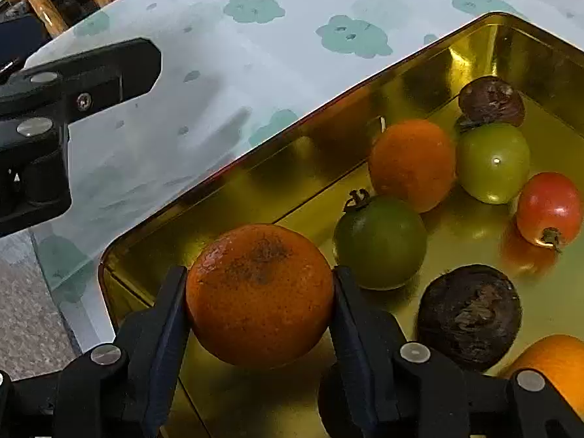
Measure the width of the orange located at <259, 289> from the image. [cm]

3.8

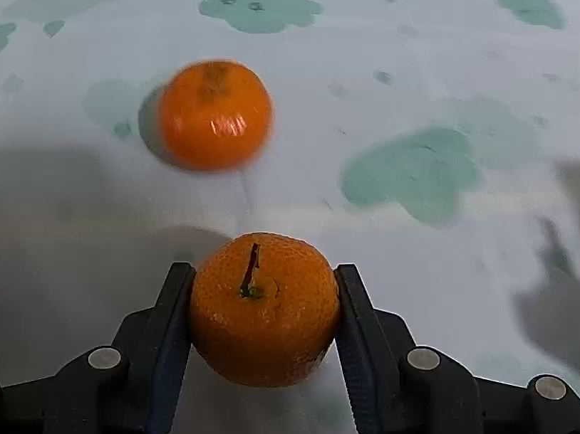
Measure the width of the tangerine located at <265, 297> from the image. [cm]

3.4

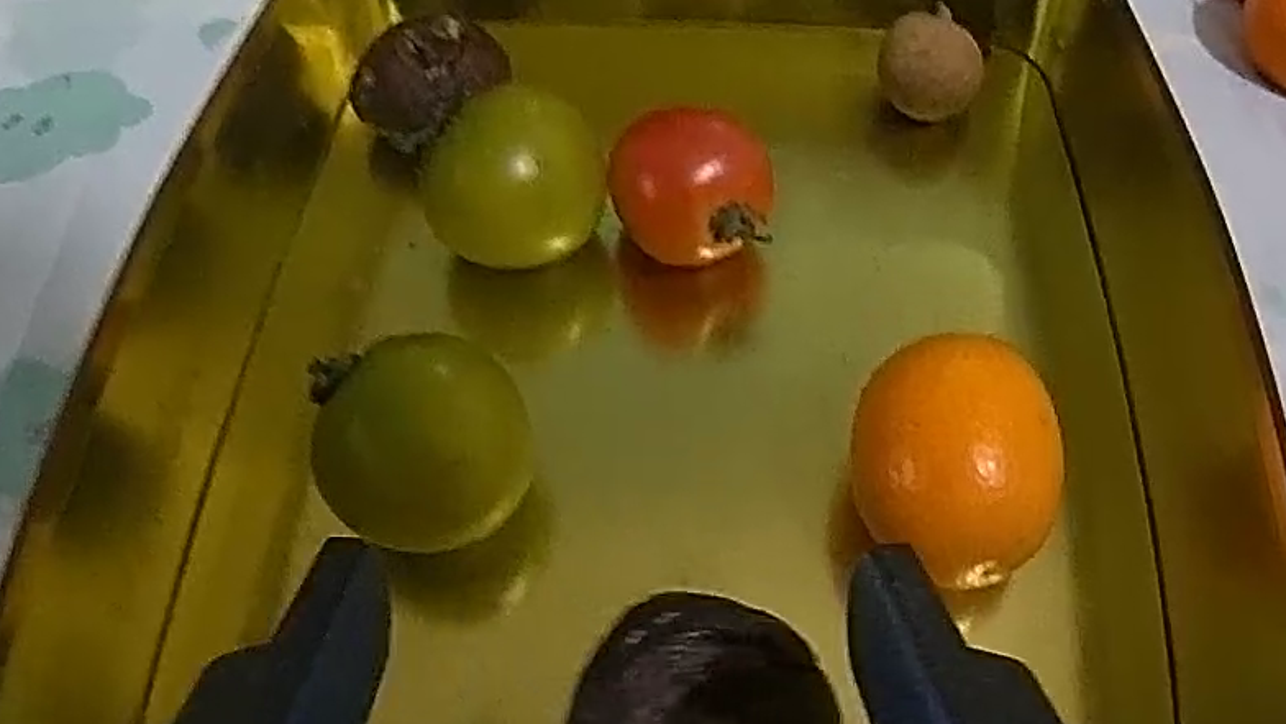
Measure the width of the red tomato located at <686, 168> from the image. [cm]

3.1

